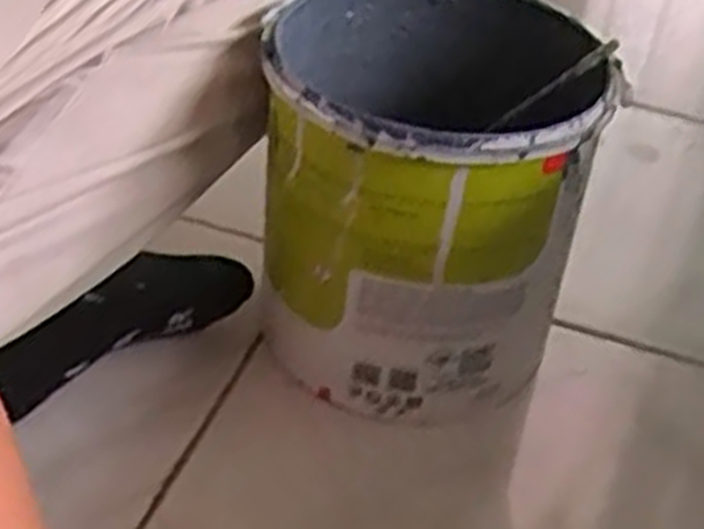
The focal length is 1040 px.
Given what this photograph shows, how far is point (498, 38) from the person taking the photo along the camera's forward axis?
592 mm

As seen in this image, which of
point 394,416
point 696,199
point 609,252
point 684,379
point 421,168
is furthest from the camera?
point 696,199

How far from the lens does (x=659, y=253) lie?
2.431ft

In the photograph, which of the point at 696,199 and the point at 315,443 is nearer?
the point at 315,443

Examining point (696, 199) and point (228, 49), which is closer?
point (228, 49)

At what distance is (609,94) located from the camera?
1.692ft

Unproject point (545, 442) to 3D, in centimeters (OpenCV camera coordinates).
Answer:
(10.7, 9.8, 57.7)

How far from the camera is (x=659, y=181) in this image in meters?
0.818

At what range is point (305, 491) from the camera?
548 mm

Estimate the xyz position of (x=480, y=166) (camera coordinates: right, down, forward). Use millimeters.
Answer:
(59, -44, 470)

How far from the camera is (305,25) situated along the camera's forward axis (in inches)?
23.78

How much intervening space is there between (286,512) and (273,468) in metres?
0.027

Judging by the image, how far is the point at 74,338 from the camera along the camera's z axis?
55.0 cm

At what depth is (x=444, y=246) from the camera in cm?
50.7

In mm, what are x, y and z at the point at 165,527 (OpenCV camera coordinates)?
(-88, 125, 516)

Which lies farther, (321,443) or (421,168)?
(321,443)

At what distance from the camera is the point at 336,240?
0.519 metres

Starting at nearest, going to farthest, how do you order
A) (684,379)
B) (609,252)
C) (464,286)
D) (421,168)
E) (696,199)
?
(421,168), (464,286), (684,379), (609,252), (696,199)

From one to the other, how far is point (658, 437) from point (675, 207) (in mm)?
260

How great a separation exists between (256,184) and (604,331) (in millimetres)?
243

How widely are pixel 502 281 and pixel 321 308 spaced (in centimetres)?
9.7

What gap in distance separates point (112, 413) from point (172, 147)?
14.1cm

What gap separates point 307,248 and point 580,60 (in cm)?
17.5
